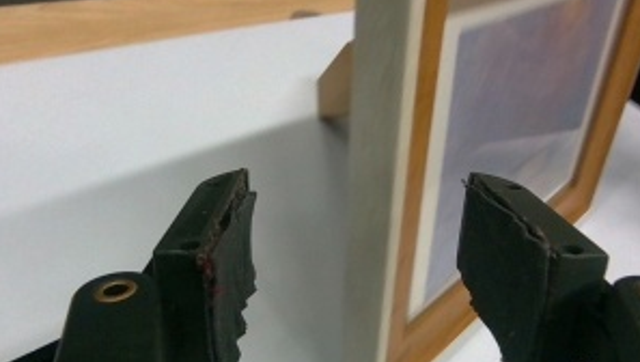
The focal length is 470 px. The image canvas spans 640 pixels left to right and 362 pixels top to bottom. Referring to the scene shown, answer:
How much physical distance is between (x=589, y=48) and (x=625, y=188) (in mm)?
200

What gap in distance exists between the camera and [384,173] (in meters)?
0.152

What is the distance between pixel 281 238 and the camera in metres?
0.255

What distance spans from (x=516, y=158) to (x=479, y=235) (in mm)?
152

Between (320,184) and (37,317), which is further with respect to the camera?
(320,184)

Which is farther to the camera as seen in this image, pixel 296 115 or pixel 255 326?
pixel 296 115

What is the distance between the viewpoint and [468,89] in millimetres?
176

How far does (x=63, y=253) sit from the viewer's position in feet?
0.699

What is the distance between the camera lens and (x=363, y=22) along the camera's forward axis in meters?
0.144

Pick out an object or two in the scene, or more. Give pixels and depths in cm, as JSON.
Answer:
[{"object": "stand", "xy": [337, 82], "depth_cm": 32.2}]

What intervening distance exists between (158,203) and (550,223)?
209mm

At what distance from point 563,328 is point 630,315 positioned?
0.042 ft

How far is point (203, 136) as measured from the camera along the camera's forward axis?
11.47 inches

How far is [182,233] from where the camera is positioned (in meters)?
0.080

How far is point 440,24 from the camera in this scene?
14.8 cm

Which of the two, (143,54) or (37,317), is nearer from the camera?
(37,317)

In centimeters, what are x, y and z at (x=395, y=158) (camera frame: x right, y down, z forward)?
(2.4, -0.7, 14.8)

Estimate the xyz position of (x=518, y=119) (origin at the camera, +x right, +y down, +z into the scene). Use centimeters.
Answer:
(9.1, -2.8, 21.7)
